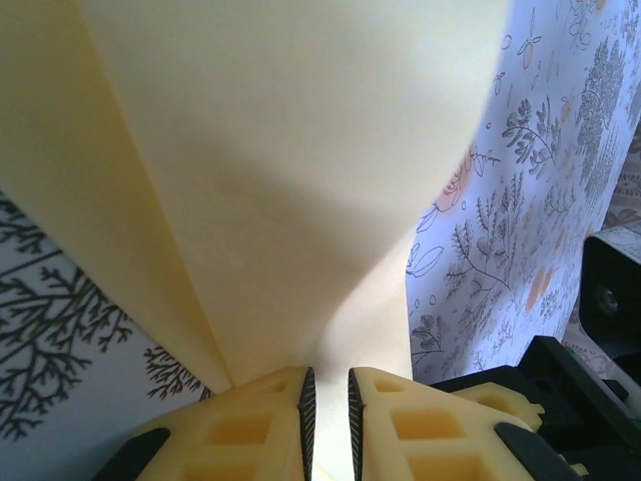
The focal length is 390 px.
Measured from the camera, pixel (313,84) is 7.3cm away.
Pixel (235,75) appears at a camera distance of 6.1cm.
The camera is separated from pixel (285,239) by 7.8cm.
